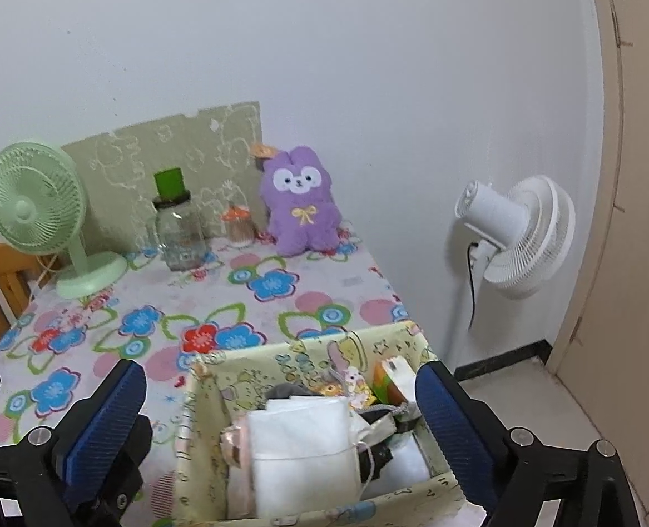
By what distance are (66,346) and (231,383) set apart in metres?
0.35

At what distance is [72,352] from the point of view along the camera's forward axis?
1.313 ft

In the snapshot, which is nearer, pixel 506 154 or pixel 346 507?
pixel 346 507

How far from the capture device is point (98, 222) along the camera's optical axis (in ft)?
2.17

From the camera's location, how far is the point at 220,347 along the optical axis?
419 millimetres

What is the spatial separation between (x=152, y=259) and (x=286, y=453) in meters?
0.59

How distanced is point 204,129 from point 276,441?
620mm

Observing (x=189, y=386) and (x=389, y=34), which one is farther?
(x=389, y=34)

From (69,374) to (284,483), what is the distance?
0.37m

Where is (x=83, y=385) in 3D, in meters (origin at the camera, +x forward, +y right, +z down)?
(0.346, -0.309, 0.162)

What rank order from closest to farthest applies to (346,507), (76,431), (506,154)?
1. (76,431)
2. (346,507)
3. (506,154)

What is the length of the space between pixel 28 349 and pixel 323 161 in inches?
27.05

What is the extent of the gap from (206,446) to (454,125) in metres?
0.80

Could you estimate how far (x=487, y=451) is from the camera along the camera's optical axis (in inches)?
2.65

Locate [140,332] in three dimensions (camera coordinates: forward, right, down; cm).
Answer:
(44.9, -27.1, 10.3)

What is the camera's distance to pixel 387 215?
80.3 cm

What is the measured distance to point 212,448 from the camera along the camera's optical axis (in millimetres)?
229

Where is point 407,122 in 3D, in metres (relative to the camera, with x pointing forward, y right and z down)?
(0.708, 0.194, -0.314)

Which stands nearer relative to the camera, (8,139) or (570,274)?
(8,139)

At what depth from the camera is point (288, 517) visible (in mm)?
147

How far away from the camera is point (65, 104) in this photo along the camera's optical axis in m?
0.52

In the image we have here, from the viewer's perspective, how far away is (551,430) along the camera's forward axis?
0.94 meters

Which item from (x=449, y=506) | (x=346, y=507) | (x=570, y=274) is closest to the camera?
(x=346, y=507)
